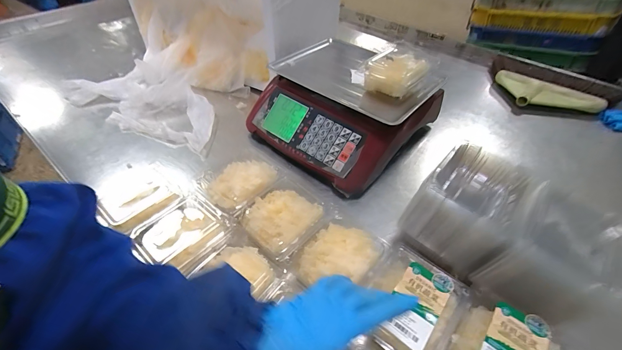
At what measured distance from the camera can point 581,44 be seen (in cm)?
151.6

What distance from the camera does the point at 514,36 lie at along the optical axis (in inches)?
65.95

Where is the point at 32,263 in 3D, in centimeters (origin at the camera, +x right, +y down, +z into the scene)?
(-21.4, 6.8, 23.0)

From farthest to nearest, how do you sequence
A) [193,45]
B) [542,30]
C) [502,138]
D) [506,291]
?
[542,30] → [193,45] → [502,138] → [506,291]

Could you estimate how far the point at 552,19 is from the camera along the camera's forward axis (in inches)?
59.71

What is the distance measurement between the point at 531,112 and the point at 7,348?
41.75 inches

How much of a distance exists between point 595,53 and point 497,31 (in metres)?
0.466

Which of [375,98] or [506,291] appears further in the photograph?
[375,98]

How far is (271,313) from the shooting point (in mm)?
286

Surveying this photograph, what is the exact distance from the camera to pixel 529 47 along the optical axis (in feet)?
5.507

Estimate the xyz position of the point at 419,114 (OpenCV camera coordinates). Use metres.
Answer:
(0.219, -0.122, 0.605)

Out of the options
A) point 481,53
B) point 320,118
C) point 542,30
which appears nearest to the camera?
point 320,118

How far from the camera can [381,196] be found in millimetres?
582

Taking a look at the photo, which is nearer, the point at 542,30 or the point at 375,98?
the point at 375,98

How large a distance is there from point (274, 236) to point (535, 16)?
6.085 feet

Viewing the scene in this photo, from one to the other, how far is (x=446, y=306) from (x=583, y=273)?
0.149 metres

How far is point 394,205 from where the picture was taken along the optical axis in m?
0.569

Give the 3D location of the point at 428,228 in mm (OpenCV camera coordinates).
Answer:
(169, 76, 433)

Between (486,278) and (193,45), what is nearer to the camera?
(486,278)

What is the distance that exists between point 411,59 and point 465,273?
413mm

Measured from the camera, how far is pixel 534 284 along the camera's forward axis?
1.194 feet

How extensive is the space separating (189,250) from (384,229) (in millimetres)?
317

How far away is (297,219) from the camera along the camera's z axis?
0.473 metres
